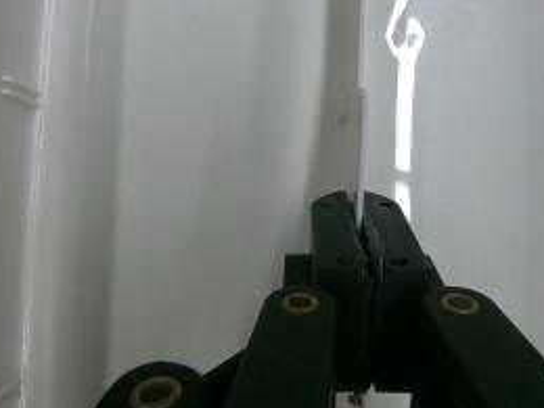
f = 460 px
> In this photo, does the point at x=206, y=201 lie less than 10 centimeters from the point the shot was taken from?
No
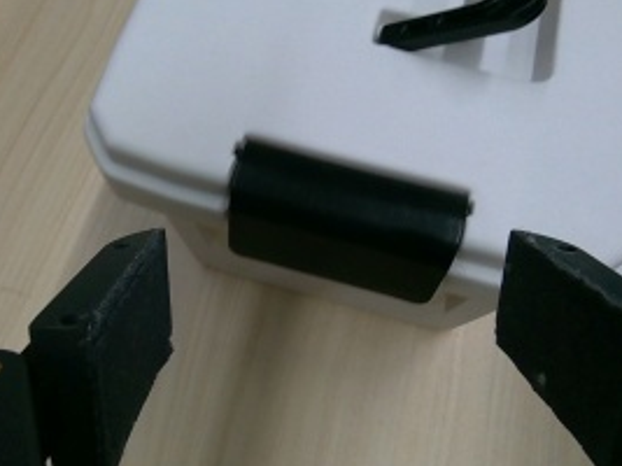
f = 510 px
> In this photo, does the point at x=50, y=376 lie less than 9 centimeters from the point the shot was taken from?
Yes
